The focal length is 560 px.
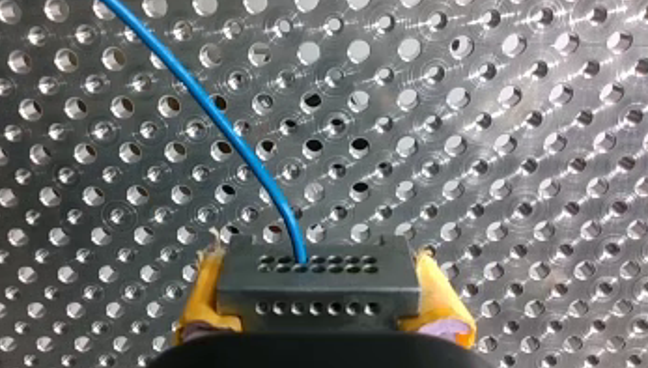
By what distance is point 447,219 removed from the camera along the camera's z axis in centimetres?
25.2

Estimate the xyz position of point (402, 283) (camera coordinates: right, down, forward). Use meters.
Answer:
(0.016, 0.020, 0.115)

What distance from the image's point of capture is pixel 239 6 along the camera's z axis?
222mm

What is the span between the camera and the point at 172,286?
270 mm

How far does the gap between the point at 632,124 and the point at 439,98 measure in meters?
0.08

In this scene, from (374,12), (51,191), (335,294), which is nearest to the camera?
(335,294)

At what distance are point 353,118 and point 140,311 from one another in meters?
0.14

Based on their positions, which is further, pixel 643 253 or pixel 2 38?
pixel 643 253

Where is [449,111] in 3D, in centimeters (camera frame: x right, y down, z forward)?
(5.2, -3.0, 23.5)

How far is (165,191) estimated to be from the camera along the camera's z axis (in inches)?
9.90

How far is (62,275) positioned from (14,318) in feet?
0.12

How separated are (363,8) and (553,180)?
10.9 cm

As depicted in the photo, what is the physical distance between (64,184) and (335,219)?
12.3 centimetres

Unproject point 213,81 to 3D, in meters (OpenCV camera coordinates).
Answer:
(-0.046, -0.043, 0.233)

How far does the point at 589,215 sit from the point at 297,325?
18.2cm

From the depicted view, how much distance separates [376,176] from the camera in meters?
0.25

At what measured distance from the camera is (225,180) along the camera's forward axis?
24.9cm

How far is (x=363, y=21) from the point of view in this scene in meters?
0.22

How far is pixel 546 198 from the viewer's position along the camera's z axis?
247 mm

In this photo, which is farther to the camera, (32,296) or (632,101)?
(32,296)

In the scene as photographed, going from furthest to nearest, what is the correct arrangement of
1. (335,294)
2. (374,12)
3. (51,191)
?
(51,191)
(374,12)
(335,294)

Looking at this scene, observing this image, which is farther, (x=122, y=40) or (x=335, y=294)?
(x=122, y=40)

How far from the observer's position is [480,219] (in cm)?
25.1
